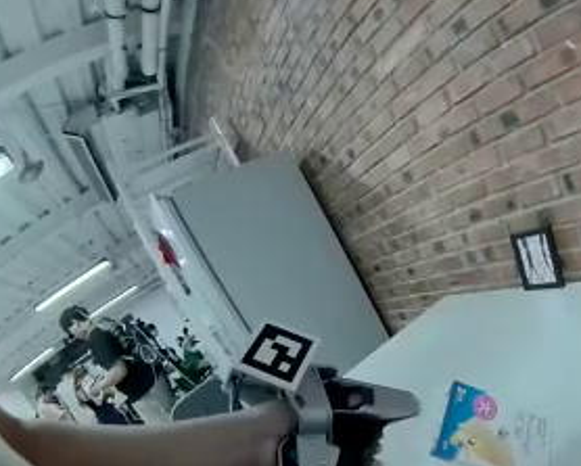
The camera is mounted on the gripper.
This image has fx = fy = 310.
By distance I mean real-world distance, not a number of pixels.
The Euclidean distance from the point at [356, 63] to the point at [195, 101] measures 160.8 centimeters.
The Euclidean distance from the point at [285, 404] to the point at [314, 226] measures 109.0 centimeters.
The Euclidean distance from the point at [249, 283] to the point at [274, 456] measures 94.7 centimeters.
